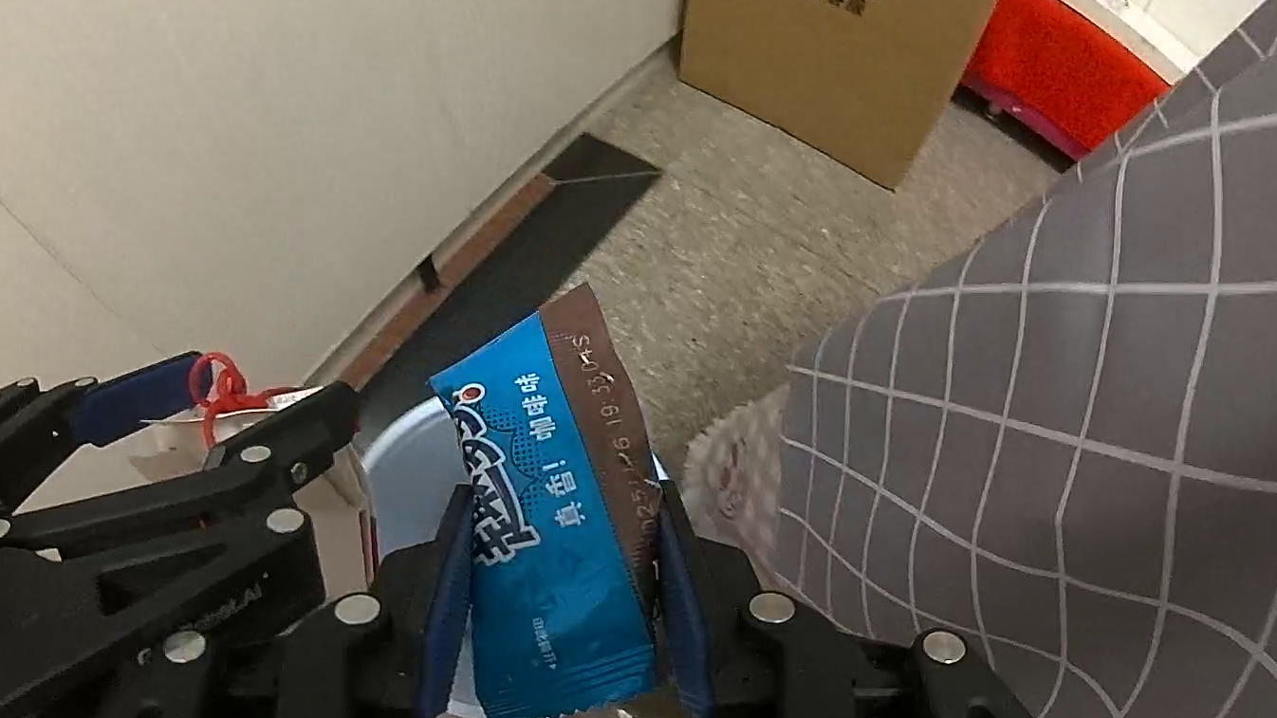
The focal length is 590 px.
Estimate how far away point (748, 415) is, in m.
0.383
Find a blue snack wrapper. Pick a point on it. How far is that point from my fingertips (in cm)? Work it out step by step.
Where the fingertips would meet: at (569, 513), depth ~ 12.9 cm
Blue snack wrapper: at (559, 599), depth ~ 9.9 cm
Forward = object depth - fingertip depth = 9.9 - 12.9 = -3.0 cm
Right of the fingertips ~ -0.2 cm
Down from the fingertips ~ 0.8 cm
Straight-line distance = sqrt(forward**2 + right**2 + down**2) = sqrt((-3.0)**2 + (-0.2)**2 + 0.8**2) = 3.1 cm
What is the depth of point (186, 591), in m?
0.070
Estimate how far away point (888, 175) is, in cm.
82.6
